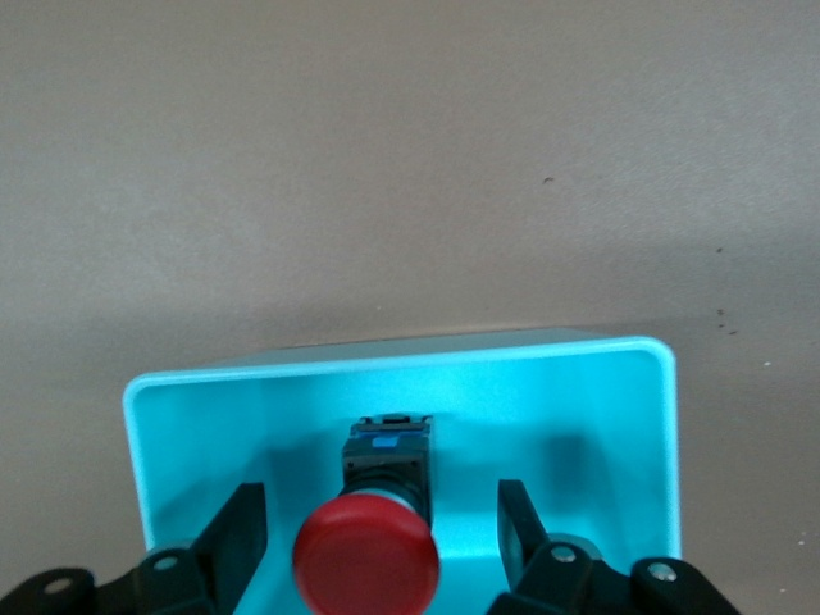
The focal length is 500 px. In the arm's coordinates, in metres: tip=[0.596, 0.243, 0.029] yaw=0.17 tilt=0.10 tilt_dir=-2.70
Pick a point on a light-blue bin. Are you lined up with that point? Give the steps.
Light-blue bin: at (602, 424)
Going straight down, the gripper lands at: (382, 500)
Offset right in the image: about 0.075 m
Offset up in the image: about 0.021 m
Image right, in the arm's axes = (cos(yaw), sin(yaw)) = (cos(0.17), sin(0.17)) = (0.986, 0.169)
Image up, in the arm's axes = (-sin(yaw), cos(yaw)) = (-0.169, 0.986)
Move = offset right * image right + offset up * image up = 0.075 * (0.986, 0.169) + 0.021 * (-0.169, 0.986) = (0.070, 0.033) m
New position = tip + move = (0.596, 0.243) + (0.070, 0.033) = (0.666, 0.276) m
Distance to move = sqrt(0.070^2 + 0.033^2) = 0.077 m
Lined up (within 0.02 m)? 0.077 >= 0.02, so no
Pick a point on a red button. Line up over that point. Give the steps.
Red button: at (365, 560)
Going straight down, the gripper lands at: (382, 500)
Offset right in the image: about 0.002 m
Offset up in the image: about 0.007 m, after correcting for the viewing angle (in raw pixels, the point is below the landing spot)
Image right, in the arm's axes = (cos(yaw), sin(yaw)) = (cos(0.17), sin(0.17)) = (0.986, 0.169)
Image up, in the arm's axes = (-sin(yaw), cos(yaw)) = (-0.169, 0.986)
Move = offset right * image right + offset up * image up = 0.002 * (0.986, 0.169) + 0.007 * (-0.169, 0.986) = (0.001, 0.007) m
New position = tip + move = (0.596, 0.243) + (0.001, 0.007) = (0.597, 0.250) m
Distance to move = sqrt(0.001^2 + 0.007^2) = 0.007 m
Lined up to begin with (within 0.02 m)? 0.007 < 0.02, so yes
